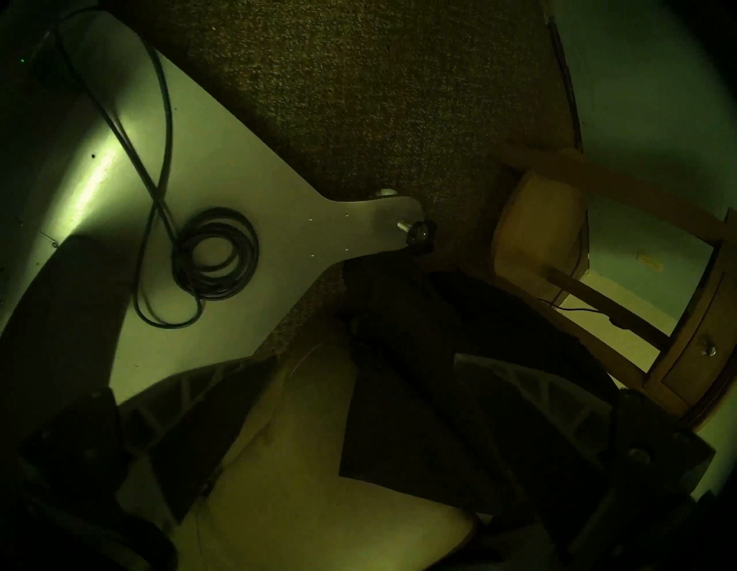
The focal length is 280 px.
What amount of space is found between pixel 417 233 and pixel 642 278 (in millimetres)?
1279

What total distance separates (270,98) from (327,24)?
0.141 meters

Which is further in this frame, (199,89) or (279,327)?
(279,327)

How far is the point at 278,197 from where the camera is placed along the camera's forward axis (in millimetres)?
371

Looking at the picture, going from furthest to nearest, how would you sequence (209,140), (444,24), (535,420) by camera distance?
(444,24) > (209,140) > (535,420)

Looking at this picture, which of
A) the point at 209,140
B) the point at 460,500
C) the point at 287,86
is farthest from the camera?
the point at 287,86

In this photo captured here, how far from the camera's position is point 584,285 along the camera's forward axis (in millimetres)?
747

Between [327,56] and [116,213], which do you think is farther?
[327,56]

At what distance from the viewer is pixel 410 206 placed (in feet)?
1.581

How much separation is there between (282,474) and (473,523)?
0.823 feet

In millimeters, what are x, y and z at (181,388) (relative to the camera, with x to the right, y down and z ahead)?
(-53, 30, 74)

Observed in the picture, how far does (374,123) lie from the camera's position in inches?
18.46

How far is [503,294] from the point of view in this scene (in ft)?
1.779

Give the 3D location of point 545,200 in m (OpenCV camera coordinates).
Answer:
(0.422, -0.196, 0.619)

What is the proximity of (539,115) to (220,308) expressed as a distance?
0.854 m

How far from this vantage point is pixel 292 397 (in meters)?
0.443

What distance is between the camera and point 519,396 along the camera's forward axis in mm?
67

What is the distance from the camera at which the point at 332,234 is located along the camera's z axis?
1.433ft

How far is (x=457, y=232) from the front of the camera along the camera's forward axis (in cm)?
70.0

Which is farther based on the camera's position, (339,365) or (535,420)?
(339,365)

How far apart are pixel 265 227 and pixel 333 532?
0.393m

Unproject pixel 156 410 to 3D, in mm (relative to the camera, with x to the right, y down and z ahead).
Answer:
(-54, 33, 64)

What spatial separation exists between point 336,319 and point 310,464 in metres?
0.284
